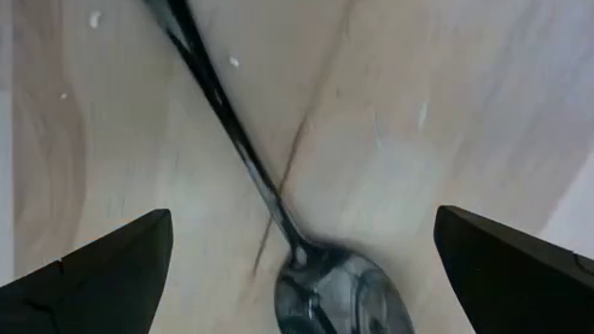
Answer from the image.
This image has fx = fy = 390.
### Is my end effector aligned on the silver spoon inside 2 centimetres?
Nope

